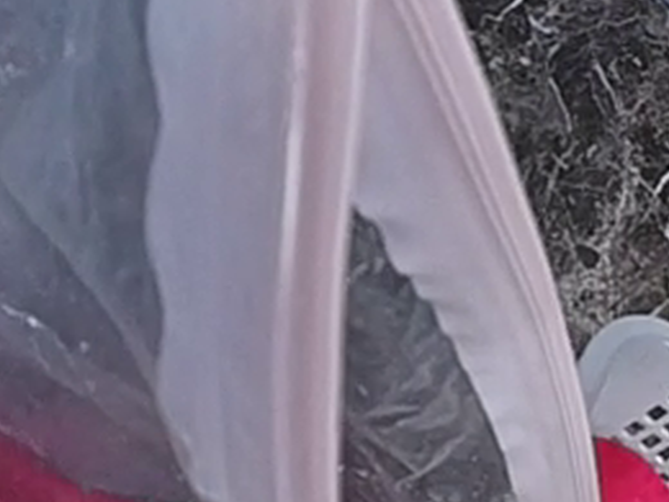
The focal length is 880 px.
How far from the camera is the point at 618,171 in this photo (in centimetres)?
53.8

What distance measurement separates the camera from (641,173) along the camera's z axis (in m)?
0.546

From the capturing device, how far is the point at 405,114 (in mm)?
98

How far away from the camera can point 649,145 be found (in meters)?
0.564

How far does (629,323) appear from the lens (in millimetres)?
333

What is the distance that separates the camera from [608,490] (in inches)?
12.93

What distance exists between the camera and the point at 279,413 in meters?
0.093

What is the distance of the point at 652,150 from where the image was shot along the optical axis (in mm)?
563

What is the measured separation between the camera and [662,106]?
592 millimetres
